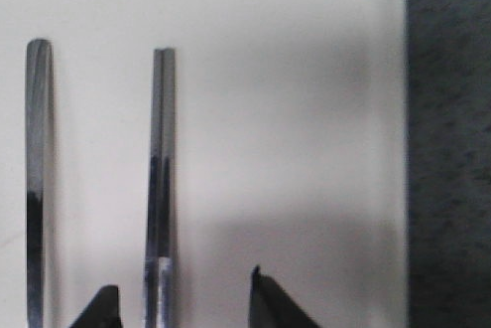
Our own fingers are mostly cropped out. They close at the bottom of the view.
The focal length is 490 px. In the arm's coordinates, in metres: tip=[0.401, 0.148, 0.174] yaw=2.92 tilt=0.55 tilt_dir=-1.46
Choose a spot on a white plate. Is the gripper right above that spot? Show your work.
White plate: at (287, 43)
Where the gripper would land: (220, 298)
Offset right in the picture ≈ 0.028 m
Offset up in the picture ≈ 0.089 m
Picture right, in the arm's axes = (cos(yaw), sin(yaw)) = (cos(2.92), sin(2.92)) = (-0.976, 0.220)
Picture up, in the arm's axes = (-sin(yaw), cos(yaw)) = (-0.220, -0.976)
Move = offset right × picture right + offset up × picture up = 0.028 × (-0.976, 0.220) + 0.089 × (-0.220, -0.976) = (-0.047, -0.081) m
Goal = tip + move = (0.401, 0.148) + (-0.047, -0.081) = (0.354, 0.067) m
Distance to move = √((-0.047)² + (-0.081)²) = 0.094 m
Lined up (within 0.02 m)? 0.094 ≥ 0.02, so no
